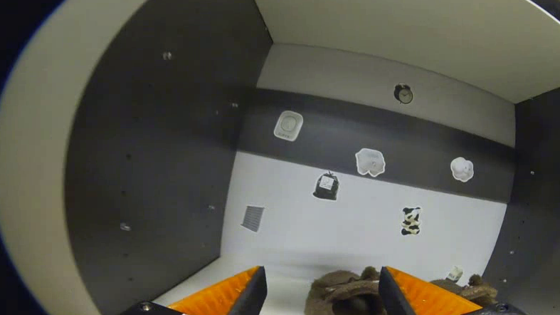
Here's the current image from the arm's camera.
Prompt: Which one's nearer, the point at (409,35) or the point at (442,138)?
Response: point at (409,35)

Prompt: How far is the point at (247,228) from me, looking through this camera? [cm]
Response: 34.9

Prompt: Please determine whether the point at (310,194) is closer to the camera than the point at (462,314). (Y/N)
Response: N

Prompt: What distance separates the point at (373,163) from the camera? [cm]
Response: 30.6

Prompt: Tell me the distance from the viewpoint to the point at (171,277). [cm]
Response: 22.1

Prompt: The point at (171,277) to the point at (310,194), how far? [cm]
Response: 23.5

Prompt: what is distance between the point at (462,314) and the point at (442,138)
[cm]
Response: 31.4

